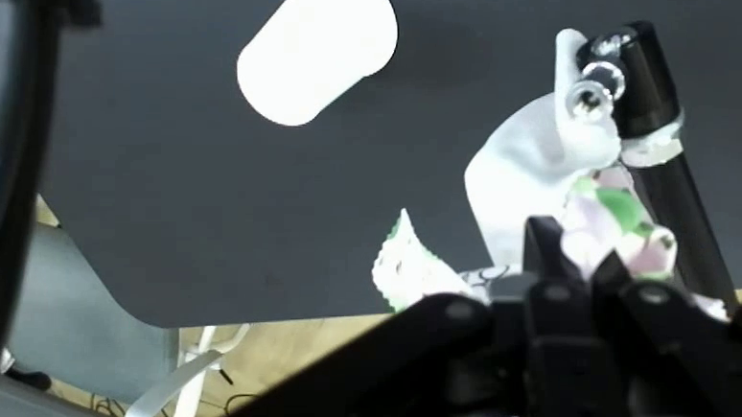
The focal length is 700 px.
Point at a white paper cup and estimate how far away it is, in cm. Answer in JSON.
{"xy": [324, 42], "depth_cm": 47.2}
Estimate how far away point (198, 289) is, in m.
0.776
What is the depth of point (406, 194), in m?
0.623
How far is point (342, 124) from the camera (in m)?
0.600
